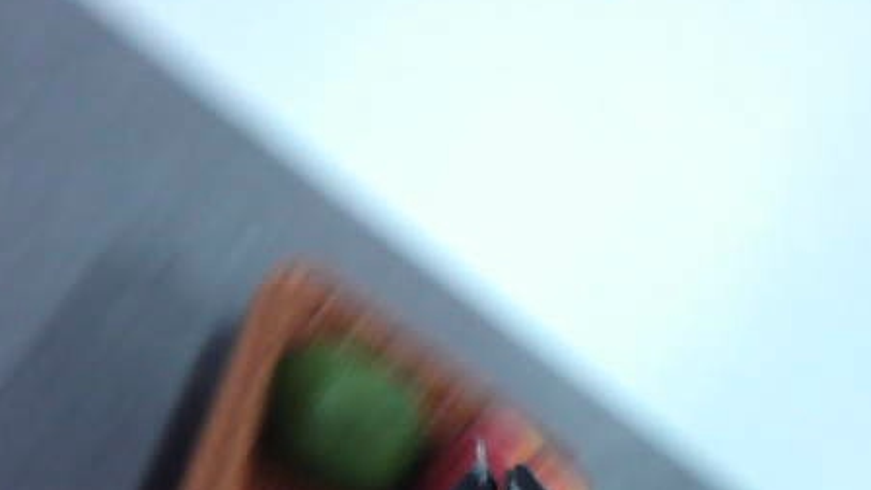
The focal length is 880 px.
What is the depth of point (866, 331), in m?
0.791
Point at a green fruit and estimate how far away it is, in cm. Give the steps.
Pixel: (348, 424)
Endpoints: (315, 477), (374, 358)
Span in the image = √((374 - 315)² + (477 - 358)²) = 133 px
Actual span ≈ 5.4 cm
Depth = focal length × actual span / span in the image = 880 × 5.4 / 133 = 35.7 cm
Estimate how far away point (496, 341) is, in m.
0.668
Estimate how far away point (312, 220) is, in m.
0.578
